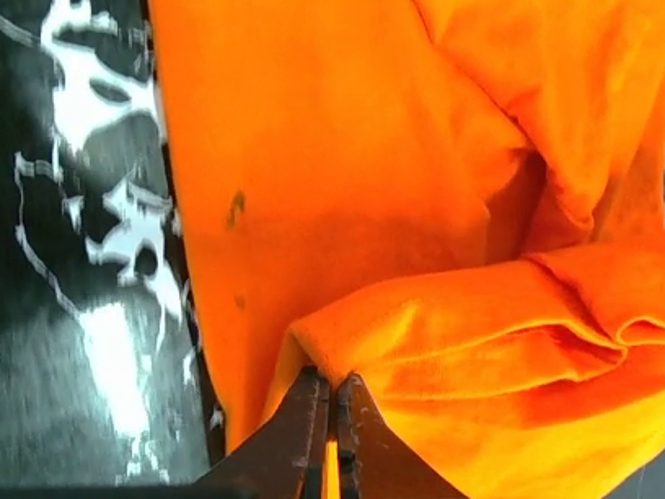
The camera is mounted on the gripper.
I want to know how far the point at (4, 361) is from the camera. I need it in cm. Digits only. 15.5
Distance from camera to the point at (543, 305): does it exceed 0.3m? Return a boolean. false
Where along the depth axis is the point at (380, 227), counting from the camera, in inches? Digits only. 7.6
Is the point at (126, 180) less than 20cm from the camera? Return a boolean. true
